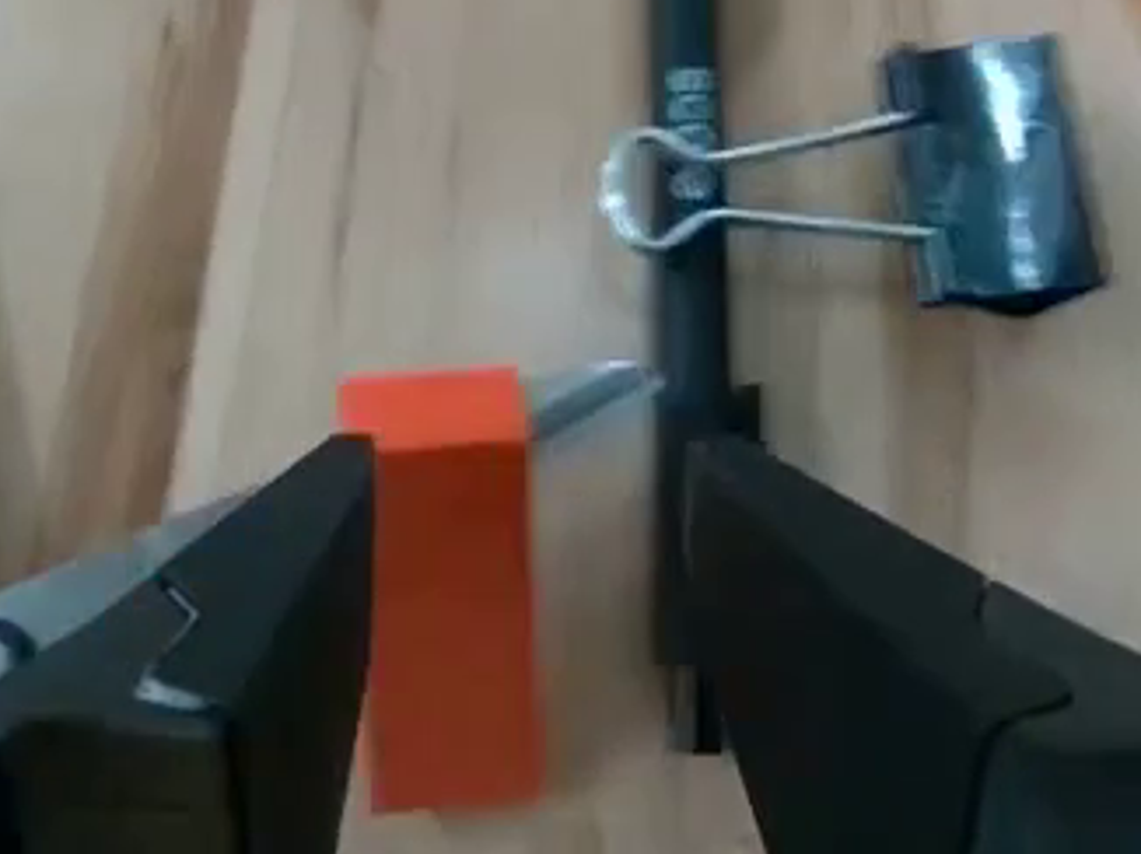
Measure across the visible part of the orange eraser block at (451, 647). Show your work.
Physical size: about 4.9 cm
Endpoints: (431, 372), (464, 808)
Size in the image = sqrt((464 - 431)^2 + (808 - 372)^2) = 437 px
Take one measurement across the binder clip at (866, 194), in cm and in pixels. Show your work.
Physical size: about 5.6 cm
Endpoints: (609, 225), (1078, 169)
Size in the image = sqrt((1078 - 609)^2 + (225 - 169)^2) = 472 px
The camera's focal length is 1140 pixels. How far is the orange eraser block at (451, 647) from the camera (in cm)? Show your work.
Distance from the camera = focal length * physical size / size in the image = 1140 * 4.9 / 437 = 12.8 cm
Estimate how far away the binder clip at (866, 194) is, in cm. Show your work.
Distance from the camera = focal length * physical size / size in the image = 1140 * 5.6 / 472 = 13.5 cm
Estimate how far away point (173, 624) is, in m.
0.067
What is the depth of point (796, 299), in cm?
14.5
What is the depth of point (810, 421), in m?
0.141
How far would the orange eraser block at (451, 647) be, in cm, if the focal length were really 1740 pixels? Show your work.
Distance from the camera = focal length * physical size / size in the image = 1740 * 4.9 / 437 = 19.5 cm
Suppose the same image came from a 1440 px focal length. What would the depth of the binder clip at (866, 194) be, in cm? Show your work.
Distance from the camera = focal length * physical size / size in the image = 1440 * 5.6 / 472 = 17.1 cm
